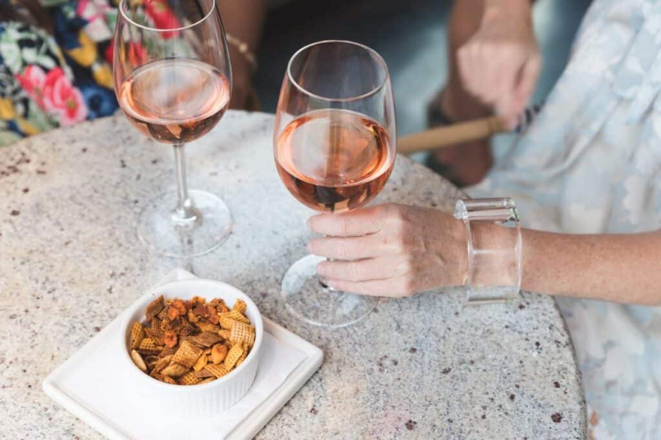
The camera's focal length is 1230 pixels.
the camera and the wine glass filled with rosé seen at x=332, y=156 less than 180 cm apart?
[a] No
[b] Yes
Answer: [b] Yes
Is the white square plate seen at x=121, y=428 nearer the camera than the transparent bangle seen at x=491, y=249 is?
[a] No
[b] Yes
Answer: [b] Yes
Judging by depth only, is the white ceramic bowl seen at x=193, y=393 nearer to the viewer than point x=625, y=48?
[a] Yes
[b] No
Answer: [a] Yes
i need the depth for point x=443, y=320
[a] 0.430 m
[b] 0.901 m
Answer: [b] 0.901 m
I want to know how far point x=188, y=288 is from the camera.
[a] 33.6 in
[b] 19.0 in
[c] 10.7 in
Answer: [a] 33.6 in
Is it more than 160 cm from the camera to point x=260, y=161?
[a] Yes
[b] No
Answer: [b] No
